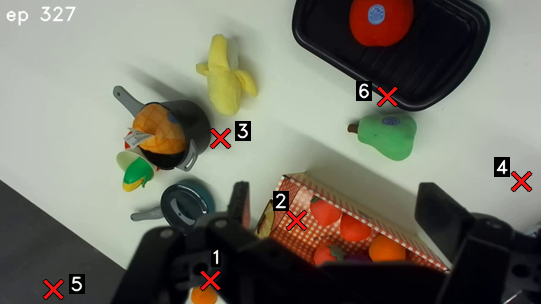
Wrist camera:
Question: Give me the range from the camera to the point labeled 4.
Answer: 459 millimetres

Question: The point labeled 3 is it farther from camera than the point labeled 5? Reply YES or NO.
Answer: NO

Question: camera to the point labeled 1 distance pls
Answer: 118 millimetres

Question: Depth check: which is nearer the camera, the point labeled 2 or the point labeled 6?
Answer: The point labeled 6

